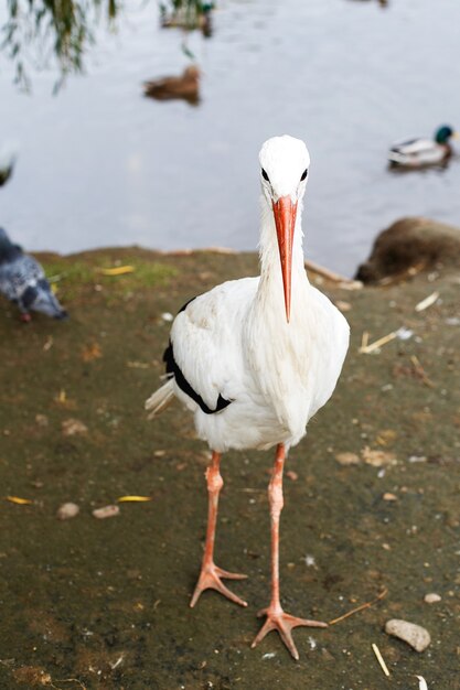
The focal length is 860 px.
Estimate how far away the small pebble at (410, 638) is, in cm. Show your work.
Edges: (388, 620), (429, 645)
Physical span ≈ 22.7 cm
Apparent span = √((429 − 388)² + (645 − 620)²) = 48 px
Distance from the camera = focal length × physical span ÷ apparent span = 860 × 22.7 ÷ 48 = 406.7 cm
